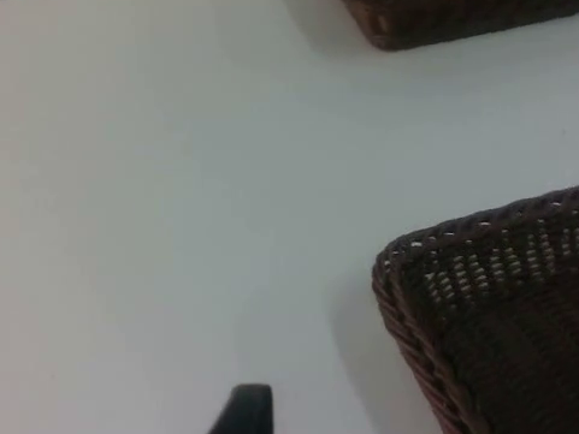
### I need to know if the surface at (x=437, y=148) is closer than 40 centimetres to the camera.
no

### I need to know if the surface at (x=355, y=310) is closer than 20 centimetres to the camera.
no

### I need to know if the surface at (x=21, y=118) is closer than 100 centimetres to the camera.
yes

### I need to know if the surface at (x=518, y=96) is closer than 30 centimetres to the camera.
no

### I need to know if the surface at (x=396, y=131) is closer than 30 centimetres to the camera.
no

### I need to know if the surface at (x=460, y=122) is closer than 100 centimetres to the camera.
yes

